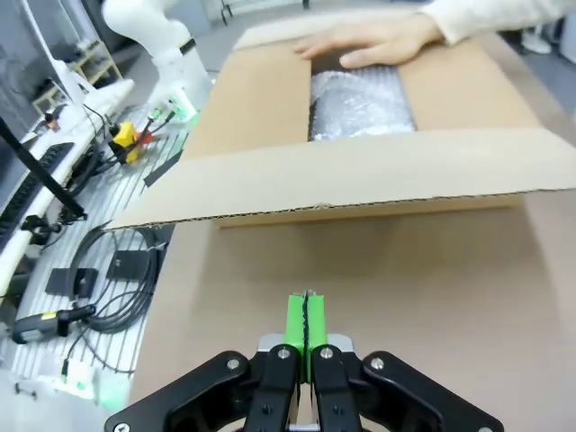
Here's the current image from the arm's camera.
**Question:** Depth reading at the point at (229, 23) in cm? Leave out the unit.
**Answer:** 334.1

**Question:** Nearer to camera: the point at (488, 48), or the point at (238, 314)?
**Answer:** point at (238, 314)

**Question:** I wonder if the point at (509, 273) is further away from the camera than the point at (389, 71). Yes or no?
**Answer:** no

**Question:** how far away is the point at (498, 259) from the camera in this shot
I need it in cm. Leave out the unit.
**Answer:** 27.2

